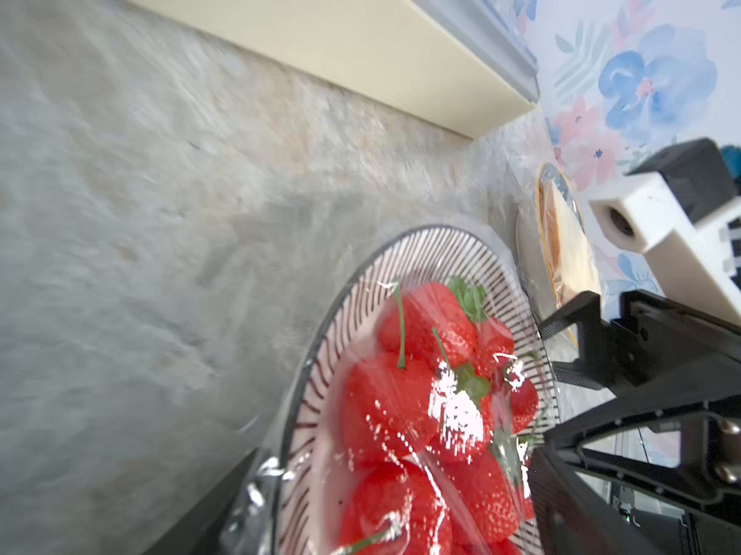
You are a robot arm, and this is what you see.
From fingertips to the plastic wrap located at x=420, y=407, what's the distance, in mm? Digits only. 20
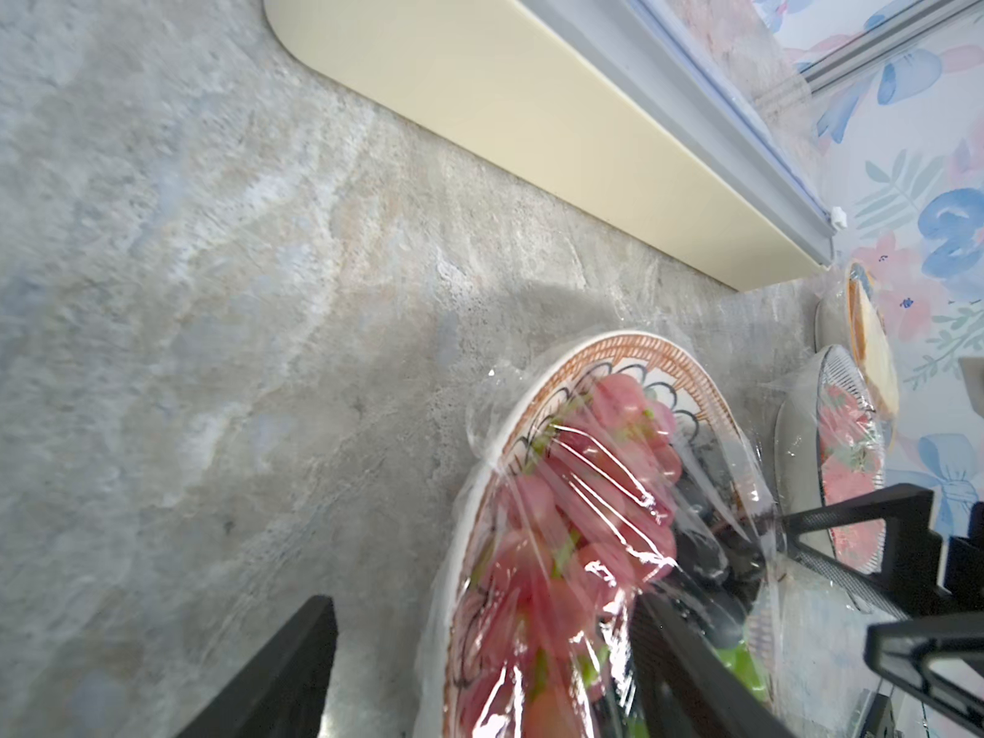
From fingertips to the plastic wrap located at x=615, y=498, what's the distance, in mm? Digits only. 58
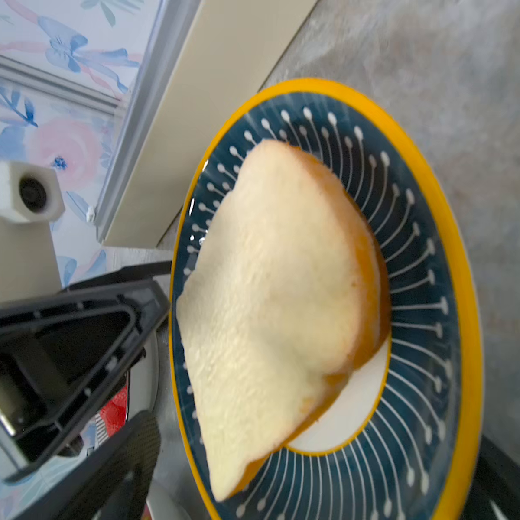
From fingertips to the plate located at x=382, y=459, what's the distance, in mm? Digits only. 31
